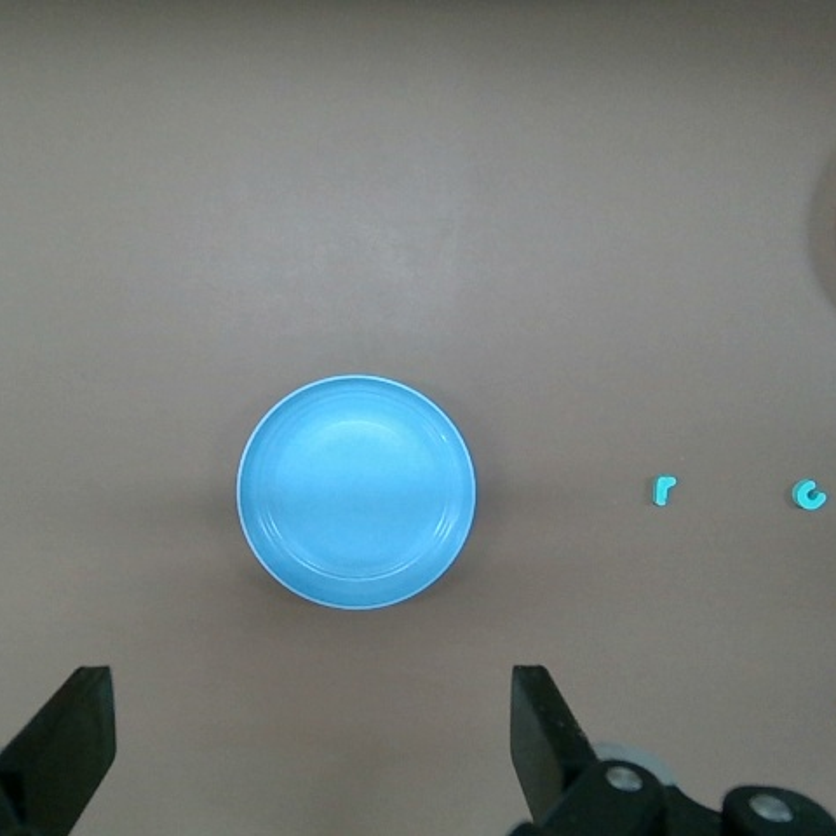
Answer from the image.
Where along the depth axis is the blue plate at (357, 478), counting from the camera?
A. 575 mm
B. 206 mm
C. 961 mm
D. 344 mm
A. 575 mm

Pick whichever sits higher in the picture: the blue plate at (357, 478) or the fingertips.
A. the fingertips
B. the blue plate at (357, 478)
B. the blue plate at (357, 478)

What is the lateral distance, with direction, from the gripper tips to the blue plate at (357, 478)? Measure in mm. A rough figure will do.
right: 10 mm

